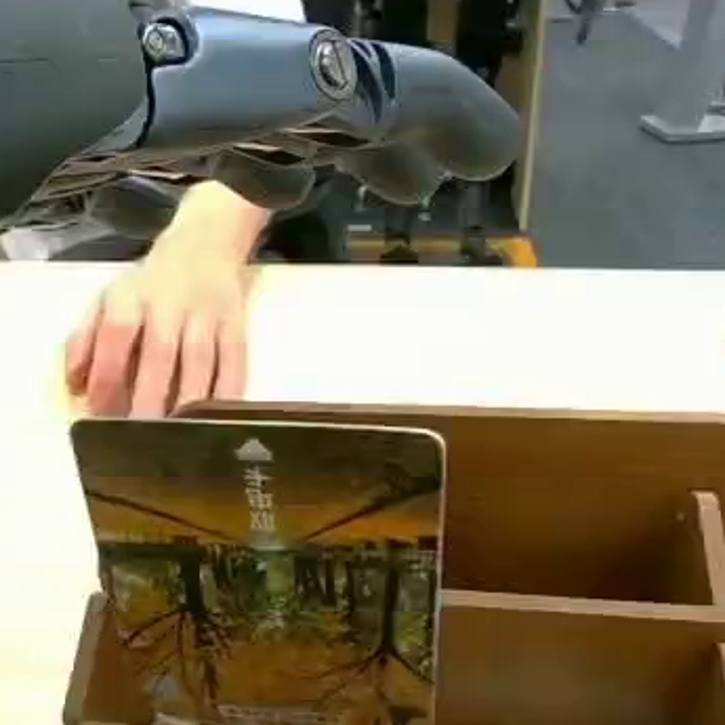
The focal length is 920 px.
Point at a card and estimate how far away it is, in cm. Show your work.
Position in the image: (261, 581)
Edge pixels: (99, 573), (441, 590)
Apparent span = sqrt((441 - 99)**2 + (590 - 573)**2) = 342 px
Real span ~ 5.1 cm
Depth = focal length * real span / apparent span = 920 * 5.1 / 342 = 13.7 cm
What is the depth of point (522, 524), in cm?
15.6
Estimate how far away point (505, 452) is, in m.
0.15
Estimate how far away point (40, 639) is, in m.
0.30
